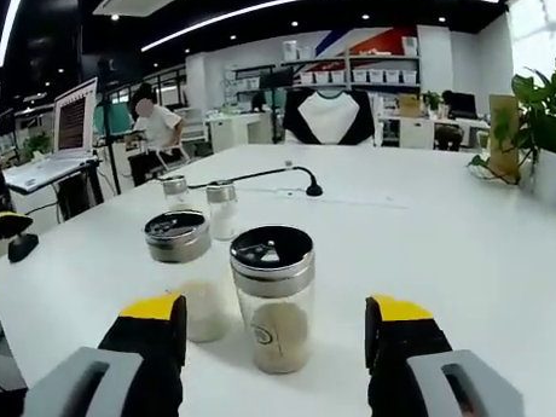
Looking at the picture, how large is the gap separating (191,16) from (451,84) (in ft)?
16.209

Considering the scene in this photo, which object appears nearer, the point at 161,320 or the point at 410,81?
the point at 161,320

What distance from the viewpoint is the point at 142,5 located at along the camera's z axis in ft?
6.928

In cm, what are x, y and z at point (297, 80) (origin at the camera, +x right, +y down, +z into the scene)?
(42.3, -265.4, 482.8)

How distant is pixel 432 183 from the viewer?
56.3cm

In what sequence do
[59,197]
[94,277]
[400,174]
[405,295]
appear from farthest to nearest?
1. [59,197]
2. [400,174]
3. [94,277]
4. [405,295]

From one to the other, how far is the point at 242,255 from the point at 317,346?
130mm

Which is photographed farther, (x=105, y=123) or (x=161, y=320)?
(x=105, y=123)

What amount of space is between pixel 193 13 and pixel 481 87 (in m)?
5.510

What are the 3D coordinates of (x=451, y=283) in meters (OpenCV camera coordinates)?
(0.212, 0.097, 0.252)

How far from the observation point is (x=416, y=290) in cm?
25.6

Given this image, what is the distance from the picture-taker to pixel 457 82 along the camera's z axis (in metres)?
3.536

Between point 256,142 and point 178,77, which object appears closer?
point 256,142

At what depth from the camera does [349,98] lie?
1208 mm

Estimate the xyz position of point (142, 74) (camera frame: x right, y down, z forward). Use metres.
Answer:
(-1.222, -1.170, 1.812)

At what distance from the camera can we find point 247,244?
160 mm

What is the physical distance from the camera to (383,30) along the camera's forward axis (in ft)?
12.613

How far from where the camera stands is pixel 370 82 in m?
4.124

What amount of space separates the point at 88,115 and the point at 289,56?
196.08 inches

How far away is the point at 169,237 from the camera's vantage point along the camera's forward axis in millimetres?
174

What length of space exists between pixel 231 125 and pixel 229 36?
3203 millimetres

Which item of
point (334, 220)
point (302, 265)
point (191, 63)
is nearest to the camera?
point (302, 265)

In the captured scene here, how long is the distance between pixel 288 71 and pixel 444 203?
3.705m
